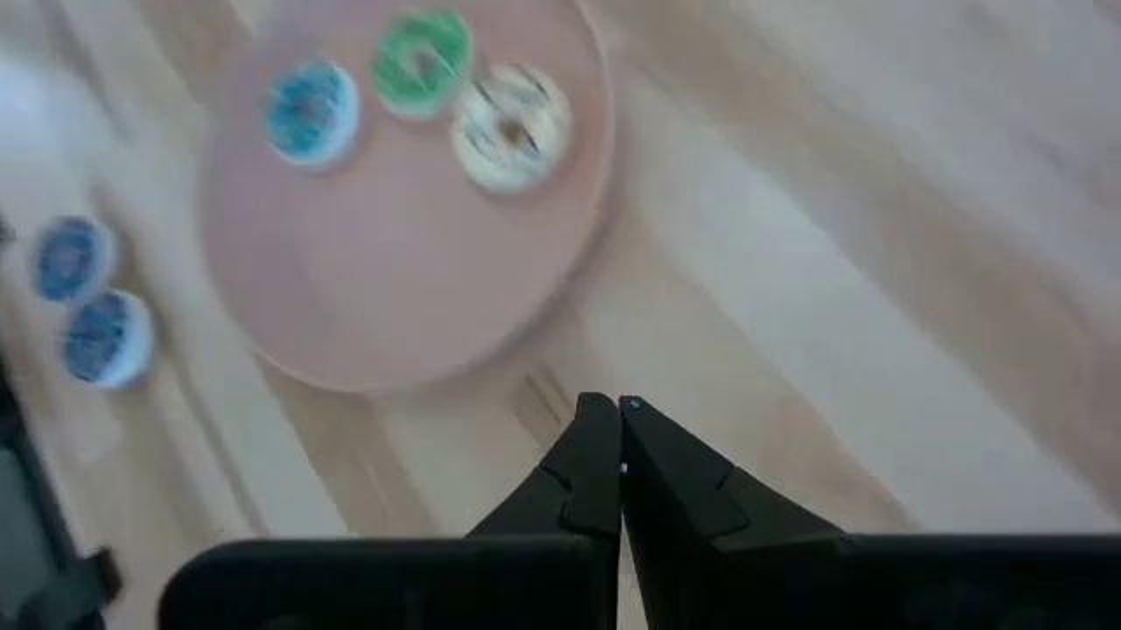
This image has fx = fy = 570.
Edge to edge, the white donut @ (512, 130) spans 0.048 m.
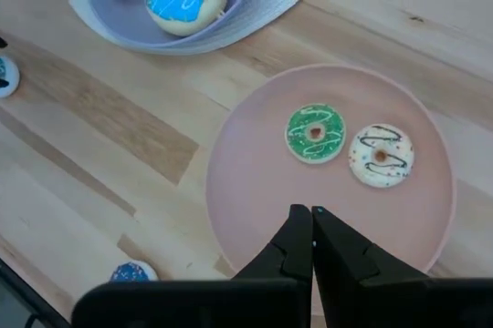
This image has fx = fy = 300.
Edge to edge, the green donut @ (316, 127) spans 0.049 m.
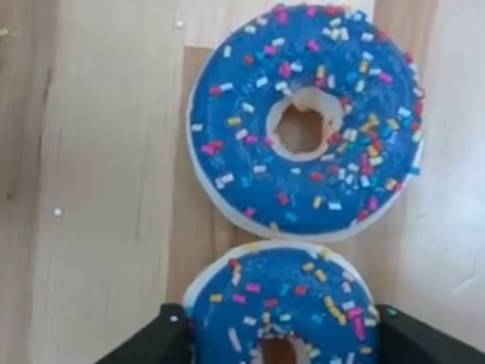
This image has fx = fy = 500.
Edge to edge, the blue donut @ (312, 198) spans 0.046 m.
